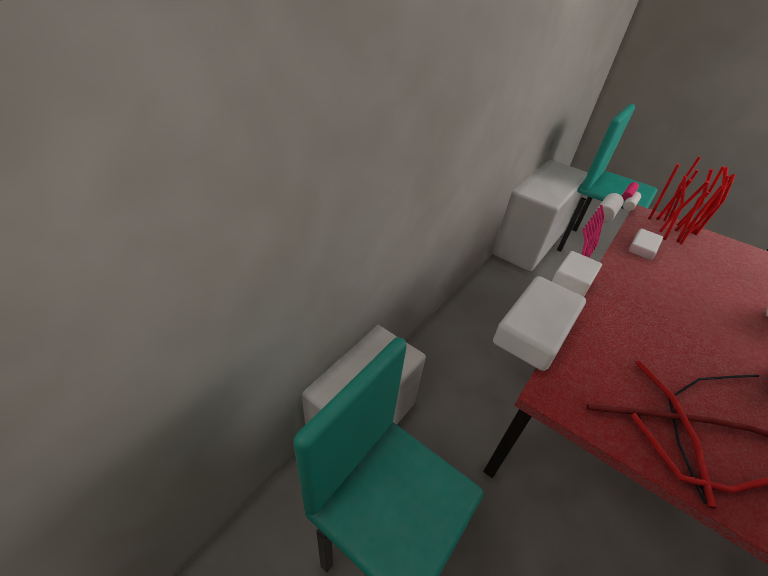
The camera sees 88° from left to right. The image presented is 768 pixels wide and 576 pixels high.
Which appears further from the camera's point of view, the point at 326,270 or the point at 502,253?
the point at 502,253

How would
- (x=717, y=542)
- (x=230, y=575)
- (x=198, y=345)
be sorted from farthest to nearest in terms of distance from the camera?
(x=717, y=542)
(x=230, y=575)
(x=198, y=345)

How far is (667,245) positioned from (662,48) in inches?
85.94

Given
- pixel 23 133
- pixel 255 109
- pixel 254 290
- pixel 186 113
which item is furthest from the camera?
pixel 254 290

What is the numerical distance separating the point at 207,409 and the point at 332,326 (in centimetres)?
58.4

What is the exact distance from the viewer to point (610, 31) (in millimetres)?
3070

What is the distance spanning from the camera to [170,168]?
31.94 inches

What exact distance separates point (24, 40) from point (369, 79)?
80.1 cm

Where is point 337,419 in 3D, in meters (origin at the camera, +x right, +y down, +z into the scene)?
(-0.121, 0.341, 1.034)

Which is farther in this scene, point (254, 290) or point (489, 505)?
point (489, 505)

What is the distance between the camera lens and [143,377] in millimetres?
1006

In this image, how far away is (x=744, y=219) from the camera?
11.912 ft

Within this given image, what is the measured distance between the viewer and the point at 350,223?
1.431m

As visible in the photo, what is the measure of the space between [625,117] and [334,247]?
2.566m

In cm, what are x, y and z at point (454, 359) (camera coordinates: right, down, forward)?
(44.4, 45.1, 251.2)

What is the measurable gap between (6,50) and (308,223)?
0.760 meters

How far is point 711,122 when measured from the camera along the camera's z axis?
3435 millimetres

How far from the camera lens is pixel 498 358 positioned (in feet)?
8.349

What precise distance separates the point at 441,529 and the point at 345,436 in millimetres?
477

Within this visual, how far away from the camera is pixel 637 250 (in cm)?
222.6

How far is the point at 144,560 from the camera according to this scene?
54.41 inches

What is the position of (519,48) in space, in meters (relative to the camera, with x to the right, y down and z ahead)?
(0.642, -1.134, 1.887)

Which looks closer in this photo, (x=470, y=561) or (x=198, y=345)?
(x=198, y=345)
